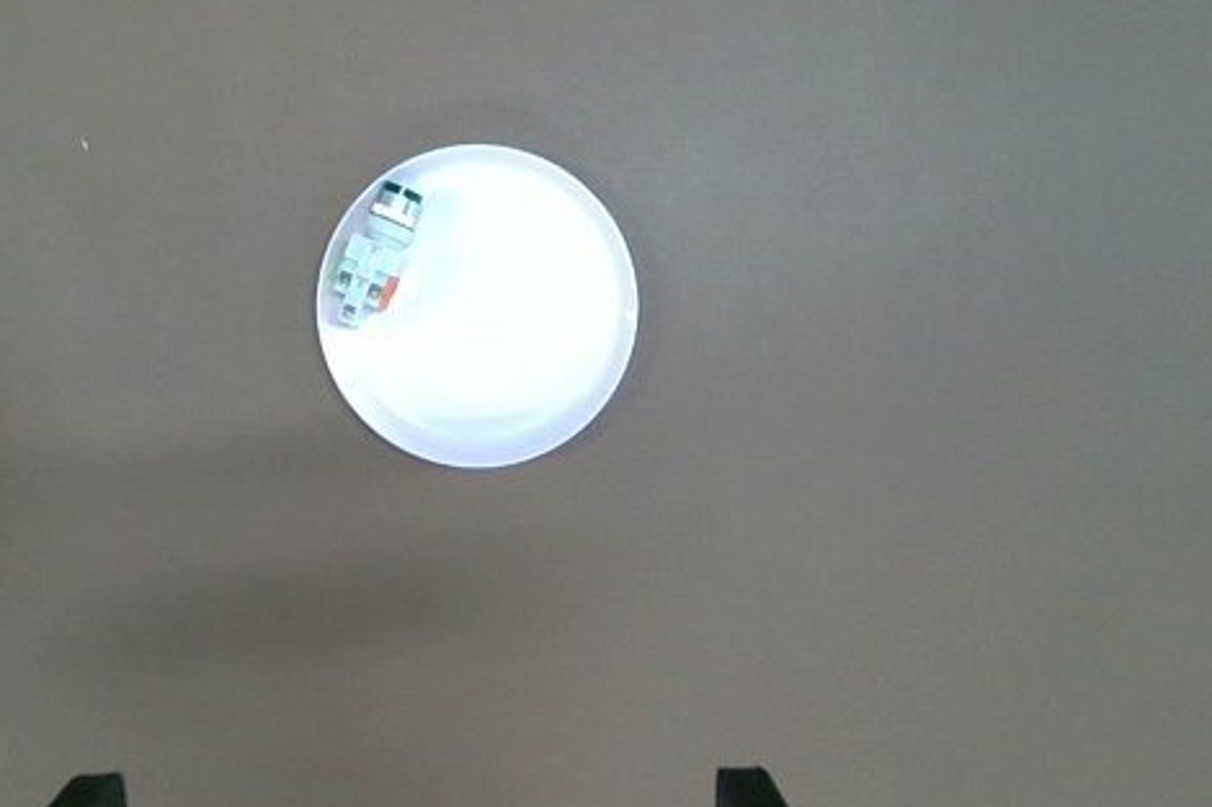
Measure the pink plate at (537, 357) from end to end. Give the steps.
Physical size: about 18.5 cm
Edge pixels: (315, 306), (638, 306)
Size in the image = 638 - 315 = 323 px
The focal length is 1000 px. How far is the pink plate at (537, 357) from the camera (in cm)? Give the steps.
Depth = focal length * physical size / size in the image = 1000 * 18.5 / 323 = 57.3 cm
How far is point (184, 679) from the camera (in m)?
0.623
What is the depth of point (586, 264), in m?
0.578
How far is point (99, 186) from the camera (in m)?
0.587
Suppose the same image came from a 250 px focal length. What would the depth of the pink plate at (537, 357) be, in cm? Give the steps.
Depth = focal length * physical size / size in the image = 250 * 18.5 / 323 = 14.3 cm
